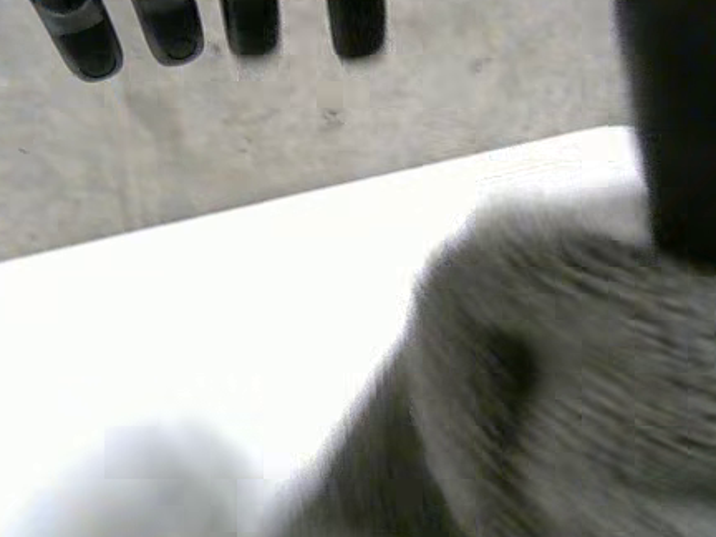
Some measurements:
Prompt: Which would the camera see as farther away: the point at x=327, y=133 or the point at x=20, y=91?
Response: The point at x=327, y=133

Prompt: Which would the camera see as farther away: the point at x=24, y=337 or the point at x=237, y=141?
Response: The point at x=237, y=141

Prompt: Which would the camera see as farther away: the point at x=512, y=174 or the point at x=38, y=261?
Response: The point at x=512, y=174

Prompt: Give the 3D distance separating the point at x=237, y=141 and the point at x=20, y=91. Use centimetres.
Response: Roughly 19.0 centimetres

Prompt: Along the viewing direction, how far away is the point at x=73, y=153? Use centimetres.
Response: Roughly 55.6 centimetres

Prompt: Between the point at x=512, y=174 and the point at x=24, y=337, what's the distance? Use centimetres.
Response: Roughly 51.3 centimetres

Prompt: What's the as-the-crow-flies distance from the point at x=73, y=153 to the point at x=38, y=261? Use centimetres.
Response: Roughly 9.6 centimetres

